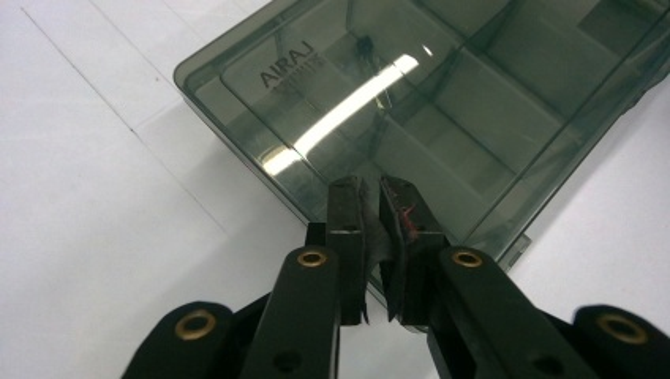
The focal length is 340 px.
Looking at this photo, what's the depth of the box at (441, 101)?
Approximately 7.0 in

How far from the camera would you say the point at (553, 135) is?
Approximately 5.0 in

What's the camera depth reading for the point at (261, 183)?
Approximately 6.6 in

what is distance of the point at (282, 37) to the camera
Approximately 5.5 in

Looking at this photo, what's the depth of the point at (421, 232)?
Approximately 3.0 in

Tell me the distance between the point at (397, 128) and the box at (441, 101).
Approximately 2.3 in

